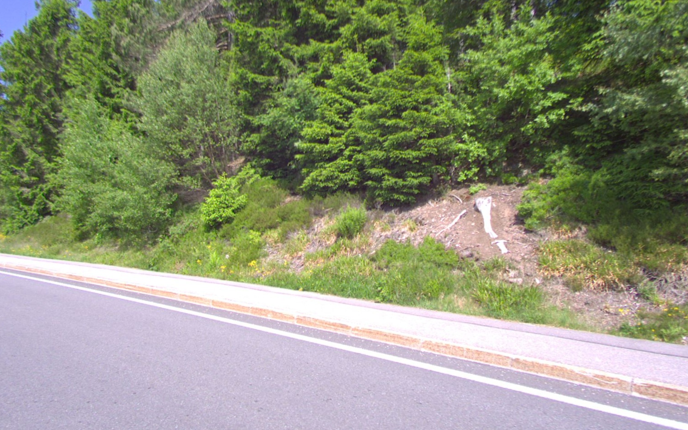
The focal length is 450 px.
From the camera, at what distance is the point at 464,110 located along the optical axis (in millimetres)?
11320

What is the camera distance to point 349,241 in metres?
10.4

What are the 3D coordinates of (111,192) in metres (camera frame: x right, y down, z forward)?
(-8.26, -0.77, 15.83)

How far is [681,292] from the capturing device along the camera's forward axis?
6712mm

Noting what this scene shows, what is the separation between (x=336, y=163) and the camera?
41.1ft

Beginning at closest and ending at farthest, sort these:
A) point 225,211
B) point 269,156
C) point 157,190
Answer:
point 225,211 < point 269,156 < point 157,190

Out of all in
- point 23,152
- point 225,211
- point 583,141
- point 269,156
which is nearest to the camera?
point 583,141

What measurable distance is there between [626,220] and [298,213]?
24.3ft

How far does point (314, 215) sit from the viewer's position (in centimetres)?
1216

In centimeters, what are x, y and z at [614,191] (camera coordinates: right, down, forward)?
(524, -45, 904)

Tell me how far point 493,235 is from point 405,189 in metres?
2.49

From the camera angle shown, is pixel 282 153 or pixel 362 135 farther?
pixel 282 153

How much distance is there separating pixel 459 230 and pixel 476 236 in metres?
0.40

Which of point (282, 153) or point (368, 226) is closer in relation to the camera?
point (368, 226)

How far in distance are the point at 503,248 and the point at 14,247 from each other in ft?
81.9

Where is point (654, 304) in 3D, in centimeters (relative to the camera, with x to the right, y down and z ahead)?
(442, 124, 669)

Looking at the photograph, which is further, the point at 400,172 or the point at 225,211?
the point at 225,211

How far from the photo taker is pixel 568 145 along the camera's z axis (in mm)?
10687

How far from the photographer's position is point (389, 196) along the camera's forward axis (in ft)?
36.0

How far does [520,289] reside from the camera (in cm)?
759

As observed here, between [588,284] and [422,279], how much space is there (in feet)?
8.64

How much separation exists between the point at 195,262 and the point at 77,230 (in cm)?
1254

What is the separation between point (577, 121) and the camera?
38.2 feet
